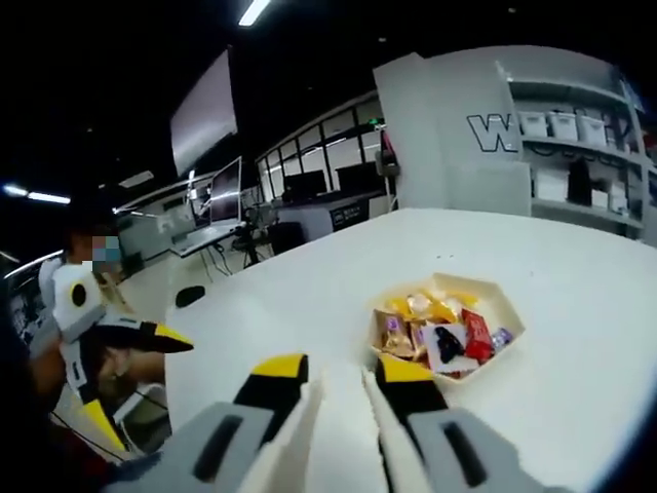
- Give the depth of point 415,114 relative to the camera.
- Roughly 200.4 cm
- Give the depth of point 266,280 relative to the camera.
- Roughly 53.2 cm
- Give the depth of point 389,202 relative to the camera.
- Roughly 262.7 cm
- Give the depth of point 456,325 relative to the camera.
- Roughly 23.1 cm
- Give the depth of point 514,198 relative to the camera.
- Roughly 166.0 cm
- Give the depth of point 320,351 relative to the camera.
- Roughly 27.0 cm
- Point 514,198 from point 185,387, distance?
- Roughly 267.7 cm
